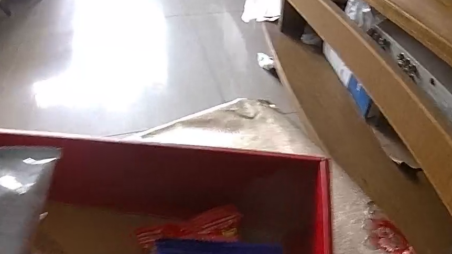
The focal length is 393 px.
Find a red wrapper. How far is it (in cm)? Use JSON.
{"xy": [201, 224], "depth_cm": 26.7}
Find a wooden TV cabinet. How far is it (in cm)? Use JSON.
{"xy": [417, 0], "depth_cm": 36.2}
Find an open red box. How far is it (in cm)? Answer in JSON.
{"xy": [154, 172], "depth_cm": 26.8}
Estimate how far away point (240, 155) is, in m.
0.249
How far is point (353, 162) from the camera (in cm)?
55.4
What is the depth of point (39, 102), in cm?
88.3
